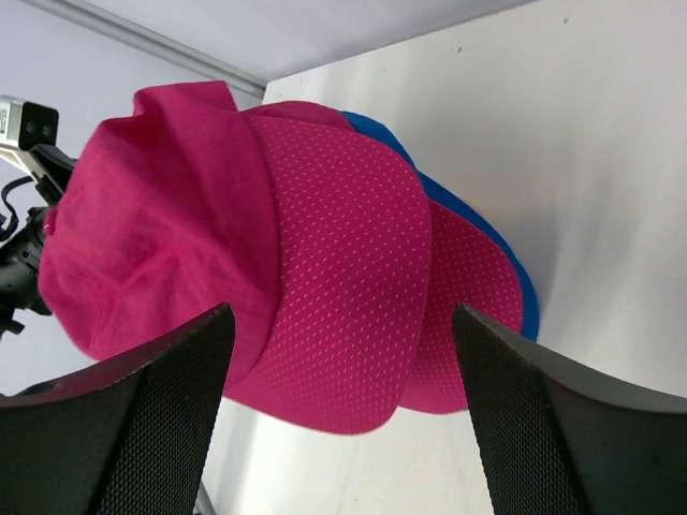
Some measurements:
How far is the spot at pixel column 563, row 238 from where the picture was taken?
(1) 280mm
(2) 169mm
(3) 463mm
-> (1) 280mm
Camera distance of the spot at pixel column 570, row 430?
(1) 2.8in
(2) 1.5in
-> (1) 2.8in
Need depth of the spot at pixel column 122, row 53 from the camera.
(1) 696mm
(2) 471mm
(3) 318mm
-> (1) 696mm
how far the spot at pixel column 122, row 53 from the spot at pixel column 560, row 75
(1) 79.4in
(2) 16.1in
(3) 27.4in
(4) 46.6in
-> (3) 27.4in
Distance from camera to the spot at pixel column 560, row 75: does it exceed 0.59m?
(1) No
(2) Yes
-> (1) No
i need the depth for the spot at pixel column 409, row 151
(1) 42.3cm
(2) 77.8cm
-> (1) 42.3cm
